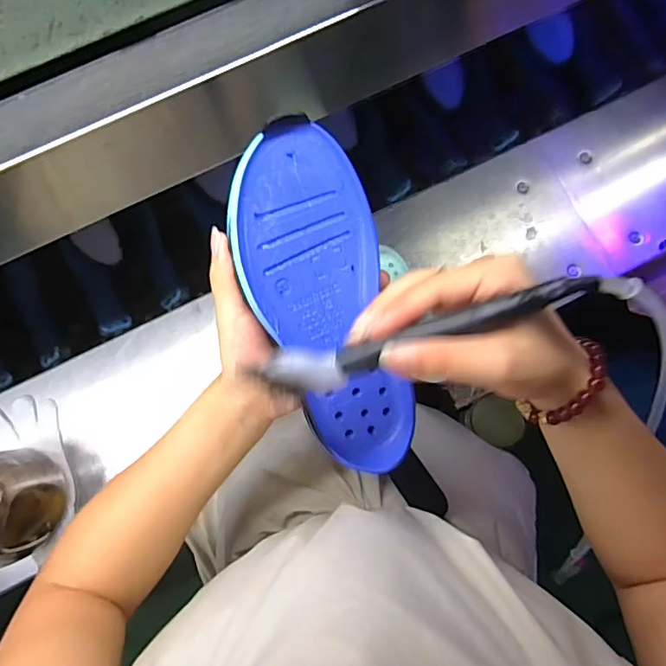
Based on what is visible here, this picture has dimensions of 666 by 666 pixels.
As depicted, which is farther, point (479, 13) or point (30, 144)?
point (479, 13)

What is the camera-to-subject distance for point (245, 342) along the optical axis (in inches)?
12.42

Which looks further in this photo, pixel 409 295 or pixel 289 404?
pixel 289 404

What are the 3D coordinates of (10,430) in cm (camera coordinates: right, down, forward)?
(-40.7, 12.3, 64.8)

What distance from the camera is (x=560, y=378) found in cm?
25.6

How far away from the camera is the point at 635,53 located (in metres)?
0.814

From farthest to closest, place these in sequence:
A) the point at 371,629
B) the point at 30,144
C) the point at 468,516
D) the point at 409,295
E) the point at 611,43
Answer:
1. the point at 611,43
2. the point at 468,516
3. the point at 30,144
4. the point at 409,295
5. the point at 371,629

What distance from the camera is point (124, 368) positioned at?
675 mm

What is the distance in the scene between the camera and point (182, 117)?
63.4cm

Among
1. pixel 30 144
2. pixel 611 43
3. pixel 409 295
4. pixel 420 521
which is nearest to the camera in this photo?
pixel 409 295

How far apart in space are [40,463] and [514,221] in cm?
69.6

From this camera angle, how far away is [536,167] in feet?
2.419

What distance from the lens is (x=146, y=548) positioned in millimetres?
331

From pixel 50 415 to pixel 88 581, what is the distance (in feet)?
1.296

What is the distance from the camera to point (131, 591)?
335 millimetres

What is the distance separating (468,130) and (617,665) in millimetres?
743

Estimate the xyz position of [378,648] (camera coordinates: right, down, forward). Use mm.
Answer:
(18, 127, 206)

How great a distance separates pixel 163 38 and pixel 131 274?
471mm

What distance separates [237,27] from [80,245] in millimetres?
486

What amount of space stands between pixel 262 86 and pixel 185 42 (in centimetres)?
38.6

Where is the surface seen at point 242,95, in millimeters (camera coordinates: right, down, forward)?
(-116, -305, 658)

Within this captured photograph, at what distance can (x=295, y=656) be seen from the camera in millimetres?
210
